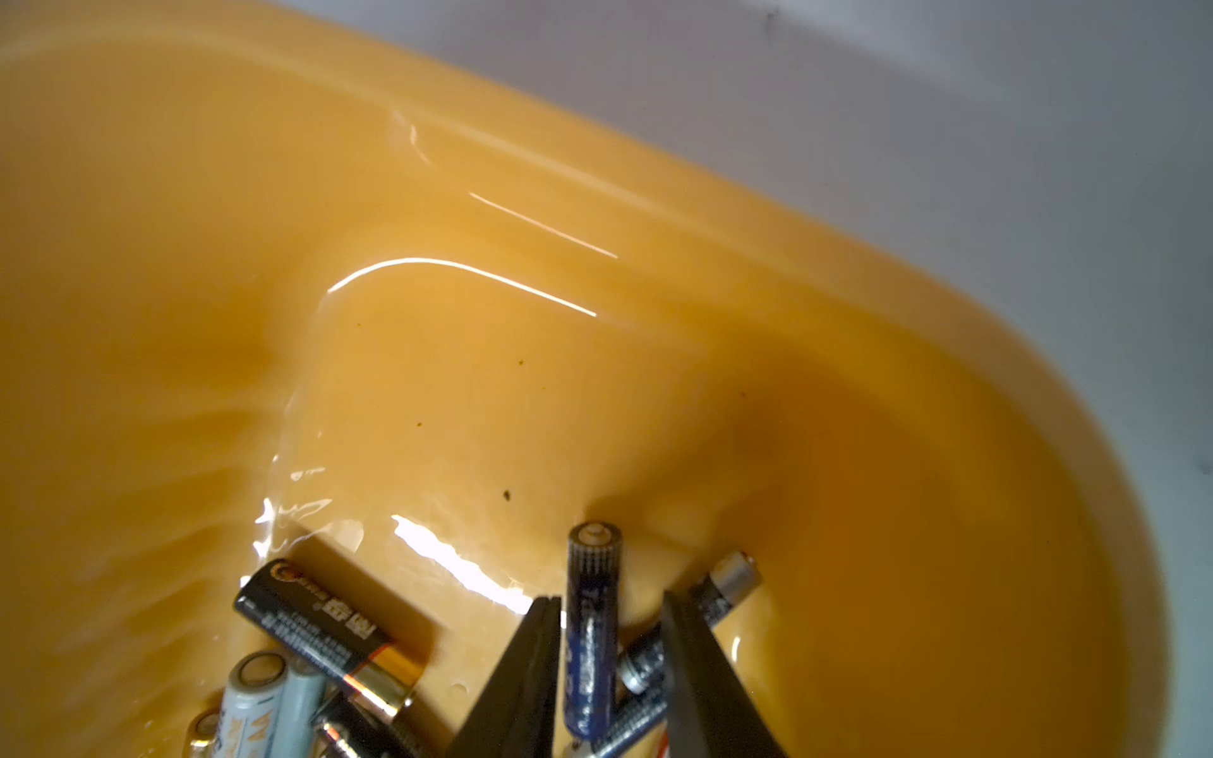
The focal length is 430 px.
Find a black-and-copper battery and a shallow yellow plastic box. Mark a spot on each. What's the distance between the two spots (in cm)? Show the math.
Black-and-copper battery: pixel (305, 617), depth ≈ 10.7 cm
Shallow yellow plastic box: pixel (381, 311), depth ≈ 10.2 cm
Gap across the image ≈ 7.5 cm
Depth gap = 10.7 − 10.2 = 0.5 cm
Straight-line distance = √(gap across the image² + depth gap²) = √(7.5² + 0.5²) = 7.5 cm
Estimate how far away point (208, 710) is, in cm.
12.2
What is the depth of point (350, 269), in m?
0.098
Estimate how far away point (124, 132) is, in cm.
6.1
